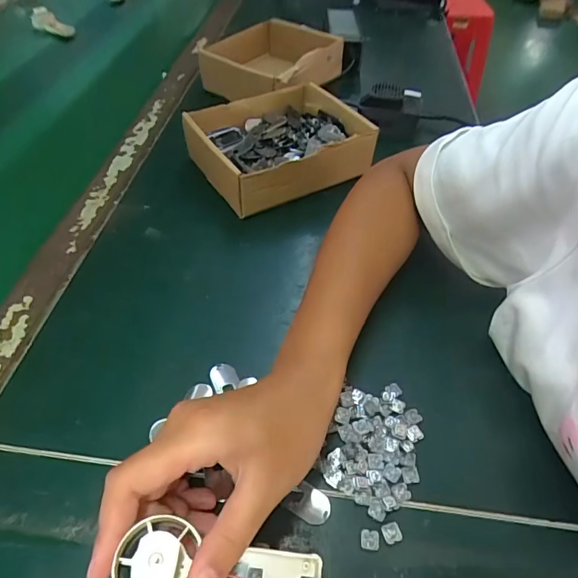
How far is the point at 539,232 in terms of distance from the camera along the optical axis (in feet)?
0.94

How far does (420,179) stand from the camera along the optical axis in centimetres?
33.8

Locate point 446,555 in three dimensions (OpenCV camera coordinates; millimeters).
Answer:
(89, 151, 248)

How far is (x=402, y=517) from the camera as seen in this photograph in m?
0.26

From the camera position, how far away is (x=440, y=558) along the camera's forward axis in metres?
0.25

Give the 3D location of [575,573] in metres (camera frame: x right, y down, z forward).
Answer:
(0.160, 0.158, 0.244)

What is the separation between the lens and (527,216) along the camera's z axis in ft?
0.93

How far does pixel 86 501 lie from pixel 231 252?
232mm

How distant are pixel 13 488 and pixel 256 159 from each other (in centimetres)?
36.0

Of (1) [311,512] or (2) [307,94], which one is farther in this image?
(2) [307,94]

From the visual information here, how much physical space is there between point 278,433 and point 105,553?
9.1 cm

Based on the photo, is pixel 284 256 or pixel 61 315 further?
pixel 284 256

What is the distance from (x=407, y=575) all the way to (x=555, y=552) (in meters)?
0.09

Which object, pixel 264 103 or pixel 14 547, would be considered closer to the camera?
pixel 14 547

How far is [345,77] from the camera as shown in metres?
0.67

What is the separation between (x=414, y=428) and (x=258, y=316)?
147 millimetres

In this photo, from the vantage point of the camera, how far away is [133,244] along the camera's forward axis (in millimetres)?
415

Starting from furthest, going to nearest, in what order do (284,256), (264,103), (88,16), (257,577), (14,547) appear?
(88,16) → (264,103) → (284,256) → (14,547) → (257,577)

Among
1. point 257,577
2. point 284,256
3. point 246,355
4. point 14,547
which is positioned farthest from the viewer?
point 284,256

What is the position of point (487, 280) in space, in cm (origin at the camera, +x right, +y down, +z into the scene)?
(16.5, -0.7, 36.4)

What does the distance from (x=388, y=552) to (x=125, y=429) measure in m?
0.18

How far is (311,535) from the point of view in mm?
253

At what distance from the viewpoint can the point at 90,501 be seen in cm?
26.3
